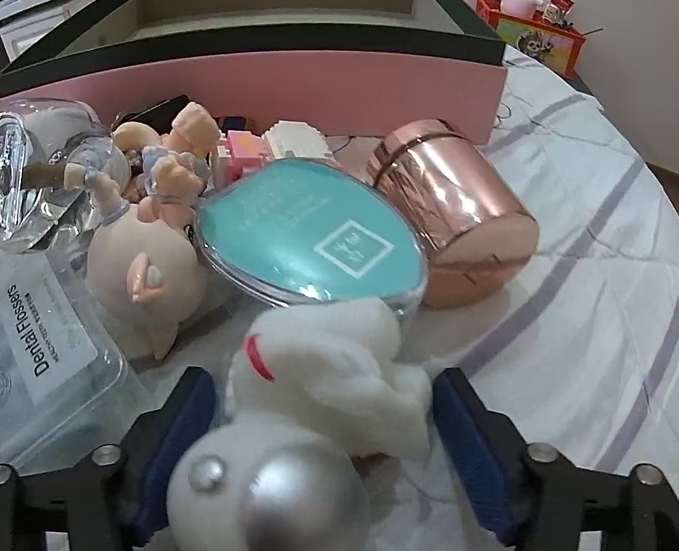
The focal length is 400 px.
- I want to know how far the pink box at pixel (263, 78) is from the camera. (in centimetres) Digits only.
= 16.8
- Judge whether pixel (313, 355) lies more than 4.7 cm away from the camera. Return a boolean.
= True
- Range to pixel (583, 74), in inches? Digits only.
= 46.1
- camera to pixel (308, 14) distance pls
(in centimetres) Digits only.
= 31.4
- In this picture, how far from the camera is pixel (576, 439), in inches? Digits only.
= 4.1
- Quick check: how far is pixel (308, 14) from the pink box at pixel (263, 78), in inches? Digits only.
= 8.2
